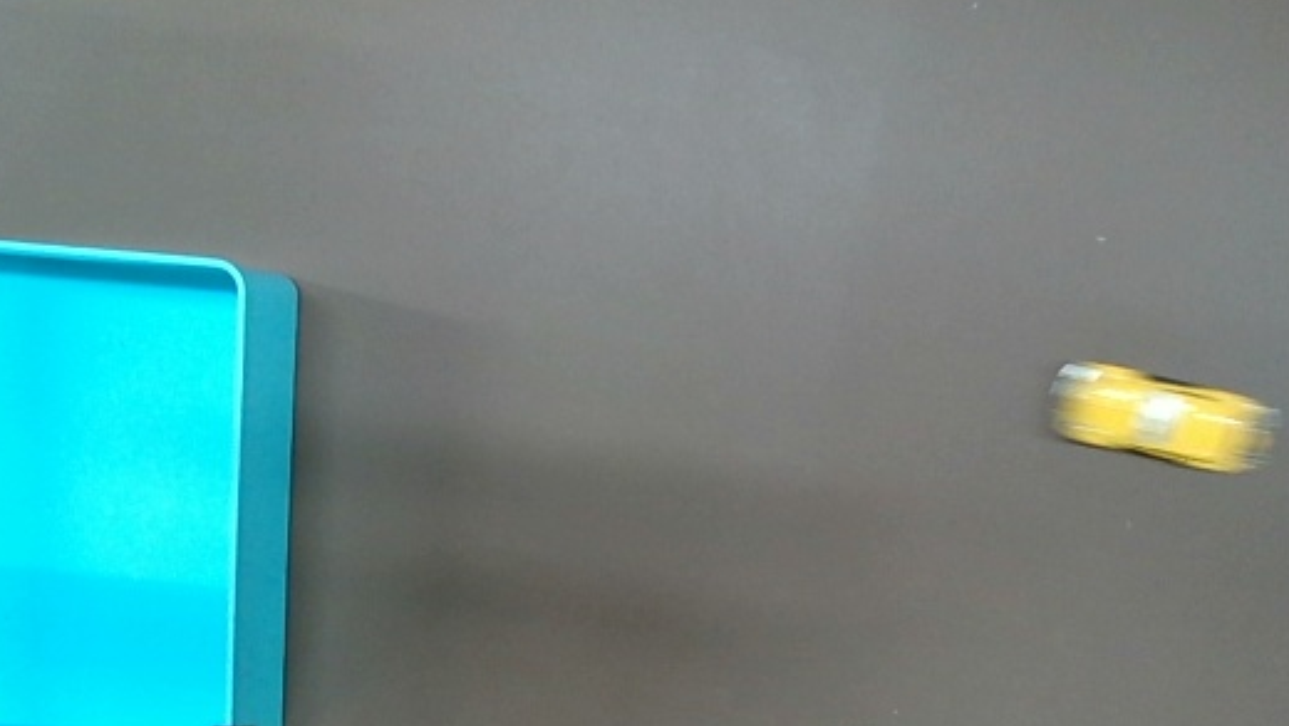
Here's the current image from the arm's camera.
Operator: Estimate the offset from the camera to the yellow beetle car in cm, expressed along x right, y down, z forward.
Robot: 29.9, 0.9, 56.9
